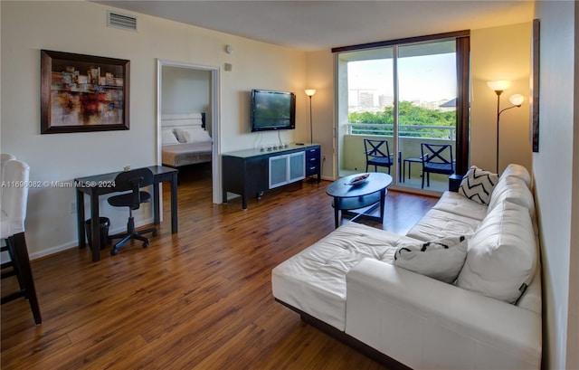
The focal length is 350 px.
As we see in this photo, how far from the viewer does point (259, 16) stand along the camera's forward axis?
13.5 feet

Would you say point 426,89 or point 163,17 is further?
point 426,89

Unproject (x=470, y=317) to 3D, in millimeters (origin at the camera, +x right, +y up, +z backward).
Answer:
(733, -533, -1395)

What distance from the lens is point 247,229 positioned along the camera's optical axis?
4.15m

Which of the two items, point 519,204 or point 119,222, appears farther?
point 119,222

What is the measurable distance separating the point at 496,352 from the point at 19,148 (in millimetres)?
3819

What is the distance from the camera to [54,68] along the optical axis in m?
3.26

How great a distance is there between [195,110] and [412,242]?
7210 mm

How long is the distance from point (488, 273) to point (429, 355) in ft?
1.44

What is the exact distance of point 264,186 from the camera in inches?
210

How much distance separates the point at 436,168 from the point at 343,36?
2.51 meters

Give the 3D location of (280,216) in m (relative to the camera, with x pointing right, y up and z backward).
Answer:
(-0.13, -0.43, -4.64)

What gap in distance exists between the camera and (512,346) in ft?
4.17

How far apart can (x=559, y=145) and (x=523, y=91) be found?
14.4 ft

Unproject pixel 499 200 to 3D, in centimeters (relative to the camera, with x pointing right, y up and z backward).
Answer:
(152, -11, -250)

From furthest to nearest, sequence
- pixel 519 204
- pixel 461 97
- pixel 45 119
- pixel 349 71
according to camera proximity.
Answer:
pixel 349 71, pixel 461 97, pixel 45 119, pixel 519 204

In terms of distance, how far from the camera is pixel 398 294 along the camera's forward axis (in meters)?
1.57

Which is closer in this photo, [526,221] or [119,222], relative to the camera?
[526,221]

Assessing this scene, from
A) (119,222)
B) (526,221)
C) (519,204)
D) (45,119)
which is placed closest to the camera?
(526,221)

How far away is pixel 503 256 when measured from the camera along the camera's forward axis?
146cm

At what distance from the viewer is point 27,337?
2.15 metres

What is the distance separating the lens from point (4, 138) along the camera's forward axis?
3.02m

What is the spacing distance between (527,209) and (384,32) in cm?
368
